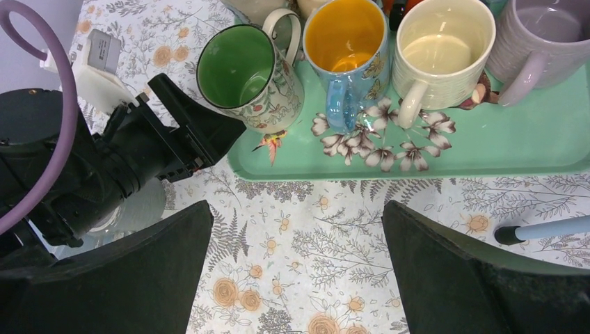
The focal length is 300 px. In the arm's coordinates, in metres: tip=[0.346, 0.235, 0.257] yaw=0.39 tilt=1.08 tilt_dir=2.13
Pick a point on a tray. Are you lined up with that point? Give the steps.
Tray: pixel (525, 139)
Where the gripper would land if lowered vertically: (360, 217)
Error right in the picture ≈ 0.188 m
Error up in the picture ≈ 0.085 m
Picture right, in the arm's axes = (cos(yaw), sin(yaw)) = (cos(0.39), sin(0.39)) = (0.925, 0.380)
Picture up, in the arm's axes = (-sin(yaw), cos(yaw)) = (-0.380, 0.925)
Move = error right · picture right + error up · picture up = 0.188 · (0.925, 0.380) + 0.085 · (-0.380, 0.925) = (0.142, 0.150) m
Goal = tip + move = (0.346, 0.235) + (0.142, 0.150) = (0.488, 0.385) m
Distance to move = √(0.142² + 0.150²) = 0.207 m
Lined up (within 0.02 m)? 0.207 ≥ 0.02, so no
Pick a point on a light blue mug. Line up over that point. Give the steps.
Light blue mug: pixel (345, 33)
Where the gripper would land if lowered vertically: (360, 217)
Error right in the picture ≈ 0.001 m
Error up in the picture ≈ 0.215 m
Picture right, in the arm's axes = (cos(yaw), sin(yaw)) = (cos(0.39), sin(0.39)) = (0.925, 0.380)
Picture up, in the arm's axes = (-sin(yaw), cos(yaw)) = (-0.380, 0.925)
Move = error right · picture right + error up · picture up = 0.001 · (0.925, 0.380) + 0.215 · (-0.380, 0.925) = (-0.081, 0.199) m
Goal = tip + move = (0.346, 0.235) + (-0.081, 0.199) = (0.265, 0.434) m
Distance to move = √((-0.081)² + 0.199²) = 0.215 m
Lined up before moving (within 0.02 m)? 0.215 ≥ 0.02, so no
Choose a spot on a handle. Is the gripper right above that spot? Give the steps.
Handle: pixel (517, 90)
Where the gripper would land if lowered vertically: (360, 217)
Error right in the picture ≈ 0.164 m
Error up in the picture ≈ 0.118 m
Picture right, in the arm's axes = (cos(yaw), sin(yaw)) = (cos(0.39), sin(0.39)) = (0.925, 0.380)
Picture up, in the arm's axes = (-sin(yaw), cos(yaw)) = (-0.380, 0.925)
Move = error right · picture right + error up · picture up = 0.164 · (0.925, 0.380) + 0.118 · (-0.380, 0.925) = (0.107, 0.171) m
Goal = tip + move = (0.346, 0.235) + (0.107, 0.171) = (0.453, 0.406) m
Distance to move = √(0.107² + 0.171²) = 0.202 m
Lined up (within 0.02 m)? 0.202 ≥ 0.02, so no
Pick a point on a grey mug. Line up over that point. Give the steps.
Grey mug: pixel (539, 53)
Where the gripper would land if lowered vertically: (360, 217)
Error right in the picture ≈ 0.181 m
Error up in the picture ≈ 0.146 m
Picture right, in the arm's axes = (cos(yaw), sin(yaw)) = (cos(0.39), sin(0.39)) = (0.925, 0.380)
Picture up, in the arm's axes = (-sin(yaw), cos(yaw)) = (-0.380, 0.925)
Move = error right · picture right + error up · picture up = 0.181 · (0.925, 0.380) + 0.146 · (-0.380, 0.925) = (0.112, 0.204) m
Goal = tip + move = (0.346, 0.235) + (0.112, 0.204) = (0.458, 0.439) m
Distance to move = √(0.112² + 0.204²) = 0.233 m
Lined up before moving (within 0.02 m)? 0.233 ≥ 0.02, so no
